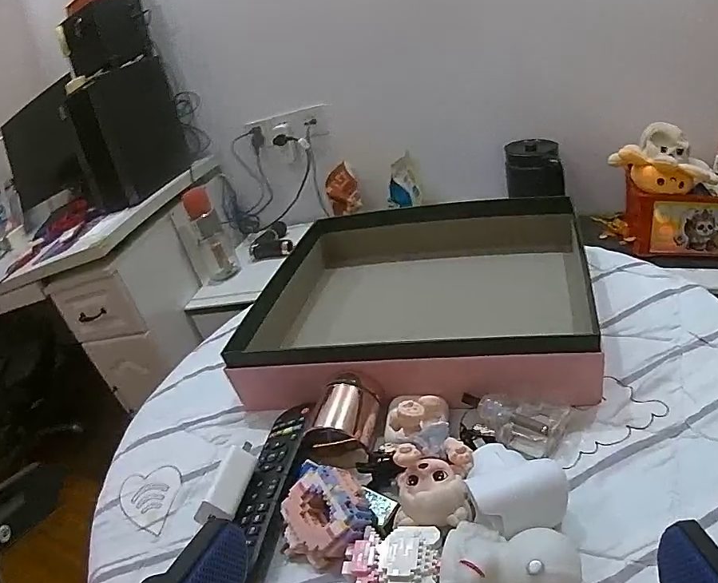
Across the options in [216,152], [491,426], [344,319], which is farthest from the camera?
[216,152]

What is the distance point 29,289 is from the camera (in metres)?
1.16

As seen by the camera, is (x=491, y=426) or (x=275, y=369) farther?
(x=275, y=369)

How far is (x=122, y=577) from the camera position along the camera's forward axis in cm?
28.1

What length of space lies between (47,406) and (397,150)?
67.63 inches

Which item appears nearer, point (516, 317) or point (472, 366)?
point (472, 366)

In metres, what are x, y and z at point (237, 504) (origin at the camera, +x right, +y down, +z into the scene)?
(-0.082, 0.131, 0.287)

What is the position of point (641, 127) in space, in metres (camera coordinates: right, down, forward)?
(0.672, -0.445, 1.041)

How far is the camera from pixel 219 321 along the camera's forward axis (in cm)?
126.5

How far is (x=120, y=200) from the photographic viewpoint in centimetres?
118.8

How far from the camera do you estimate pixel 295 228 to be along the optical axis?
1.47 meters

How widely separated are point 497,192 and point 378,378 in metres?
1.04

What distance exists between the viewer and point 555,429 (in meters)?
0.28

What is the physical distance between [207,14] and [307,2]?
0.997 feet

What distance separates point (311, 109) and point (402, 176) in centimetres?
33.4

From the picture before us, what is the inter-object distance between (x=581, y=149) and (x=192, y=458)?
44.94 inches

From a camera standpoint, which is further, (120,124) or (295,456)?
(120,124)

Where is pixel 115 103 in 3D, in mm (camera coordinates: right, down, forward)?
(-635, -501, 1094)

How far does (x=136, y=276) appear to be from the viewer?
1120 mm

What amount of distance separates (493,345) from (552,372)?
4.3cm

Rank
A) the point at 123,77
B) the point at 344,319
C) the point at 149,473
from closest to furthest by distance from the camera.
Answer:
the point at 149,473, the point at 344,319, the point at 123,77

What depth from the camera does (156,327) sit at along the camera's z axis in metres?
1.17

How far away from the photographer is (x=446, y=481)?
25.4 cm
